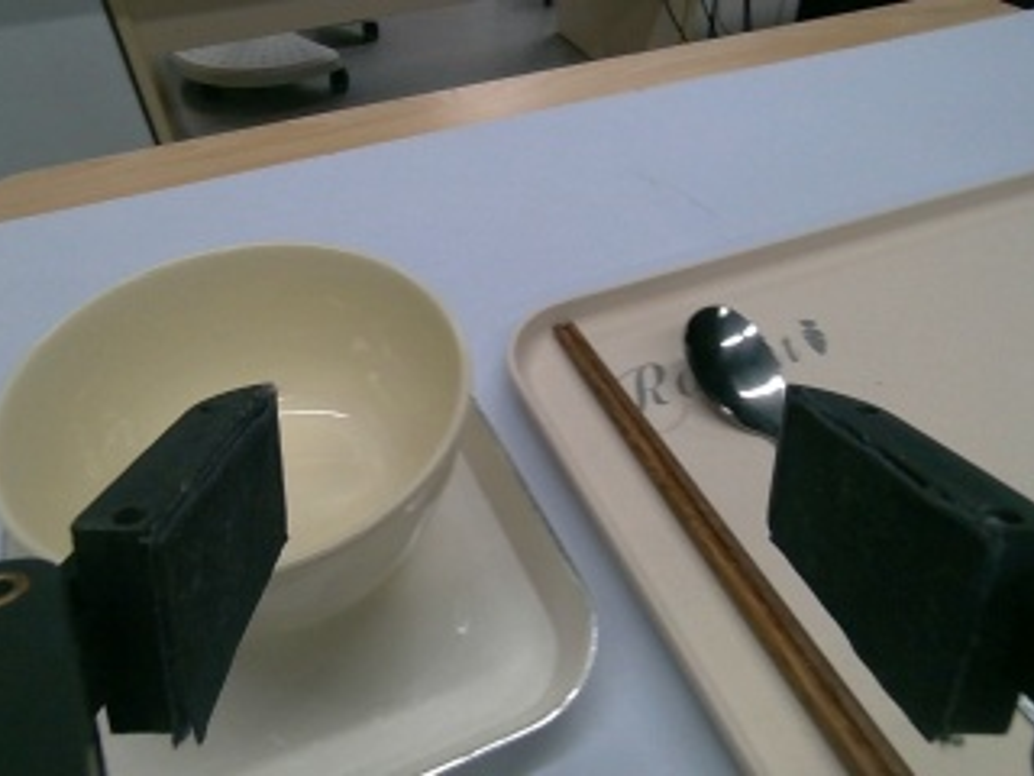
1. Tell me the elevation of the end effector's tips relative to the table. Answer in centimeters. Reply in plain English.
I'd estimate 12.1 centimeters.
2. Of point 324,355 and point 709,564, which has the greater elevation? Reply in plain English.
It's point 324,355.
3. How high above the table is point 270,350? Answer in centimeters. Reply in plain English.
It's 3.5 centimeters up.
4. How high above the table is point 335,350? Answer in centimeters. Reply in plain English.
Its height is 3.5 centimeters.
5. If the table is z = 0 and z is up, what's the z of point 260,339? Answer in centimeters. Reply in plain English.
Its height is 3.9 centimeters.
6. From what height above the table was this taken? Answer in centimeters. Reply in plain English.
It's 19.6 centimeters up.
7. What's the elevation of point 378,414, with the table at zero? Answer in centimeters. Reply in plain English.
It's 2.0 centimeters up.
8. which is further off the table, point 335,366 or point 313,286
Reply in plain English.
It's point 313,286.
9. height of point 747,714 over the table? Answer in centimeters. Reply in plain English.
Its height is 0.0 centimeters.
